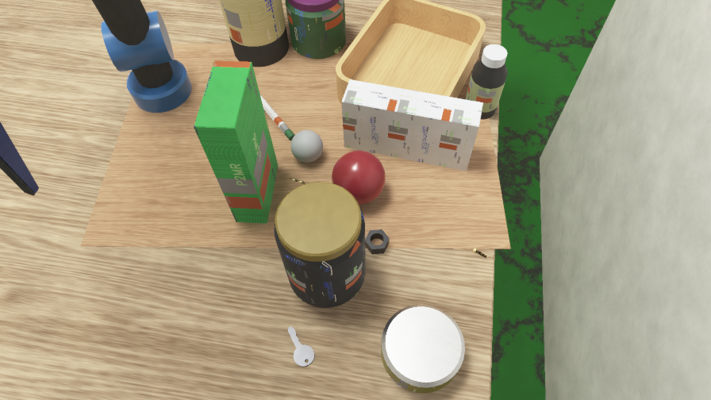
How far is the ball at 306,146 from where the picture was taken in m? Number only.
0.641
How far is the spot at 701,274 from where the picture was taken in m? Number only.
0.652
How far is the box at 238,140 from where the picture was taken in m? Number only.
0.486
